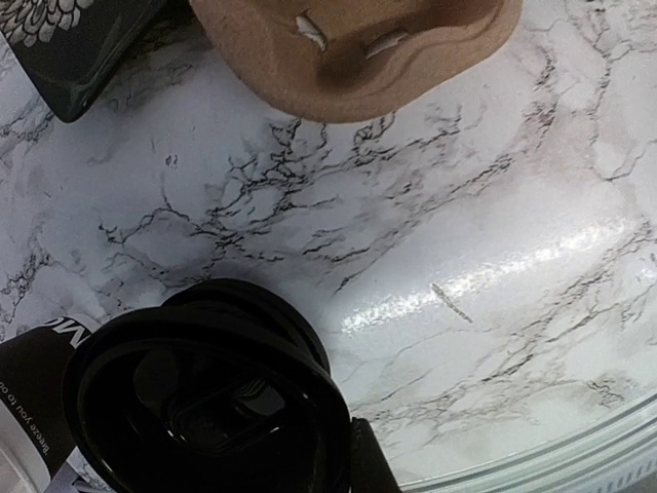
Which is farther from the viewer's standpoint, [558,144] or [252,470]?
[558,144]

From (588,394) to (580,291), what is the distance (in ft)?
0.247

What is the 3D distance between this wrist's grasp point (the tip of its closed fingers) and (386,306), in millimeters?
76

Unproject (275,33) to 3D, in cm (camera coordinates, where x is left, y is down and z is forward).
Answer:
(2.0, -7.4, 9.9)

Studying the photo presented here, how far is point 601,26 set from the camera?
4.27 inches

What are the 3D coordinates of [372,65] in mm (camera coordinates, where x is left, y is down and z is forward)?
(-12, -62, 102)

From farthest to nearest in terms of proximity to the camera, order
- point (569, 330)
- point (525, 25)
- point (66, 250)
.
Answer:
point (66, 250) > point (569, 330) > point (525, 25)

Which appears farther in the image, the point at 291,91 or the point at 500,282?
the point at 500,282

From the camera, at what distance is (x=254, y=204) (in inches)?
6.09

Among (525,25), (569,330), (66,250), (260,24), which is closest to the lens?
(260,24)

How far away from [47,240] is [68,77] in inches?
4.40

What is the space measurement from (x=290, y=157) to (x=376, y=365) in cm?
10.9

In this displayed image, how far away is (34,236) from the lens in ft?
0.590

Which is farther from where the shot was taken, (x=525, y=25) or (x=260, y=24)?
(x=525, y=25)

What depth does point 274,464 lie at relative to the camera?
0.331 feet

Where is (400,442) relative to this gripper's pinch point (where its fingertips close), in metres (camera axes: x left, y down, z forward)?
(-0.038, 0.058, 0.090)

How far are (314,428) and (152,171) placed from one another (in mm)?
144

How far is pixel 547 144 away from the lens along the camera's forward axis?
130 millimetres

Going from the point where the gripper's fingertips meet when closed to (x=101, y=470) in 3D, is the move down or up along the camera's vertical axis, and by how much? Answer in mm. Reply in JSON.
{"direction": "down", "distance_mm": 19}

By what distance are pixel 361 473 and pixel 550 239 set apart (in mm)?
134

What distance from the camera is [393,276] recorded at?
15.5 centimetres

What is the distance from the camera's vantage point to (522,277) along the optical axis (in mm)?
148

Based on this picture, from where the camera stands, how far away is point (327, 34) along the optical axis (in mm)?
128

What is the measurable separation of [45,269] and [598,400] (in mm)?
379

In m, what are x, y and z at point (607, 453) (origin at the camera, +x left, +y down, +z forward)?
(-0.204, 0.150, 0.174)

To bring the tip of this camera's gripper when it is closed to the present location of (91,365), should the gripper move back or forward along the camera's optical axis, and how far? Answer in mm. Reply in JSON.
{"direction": "back", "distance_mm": 19}

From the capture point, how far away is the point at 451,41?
89 mm
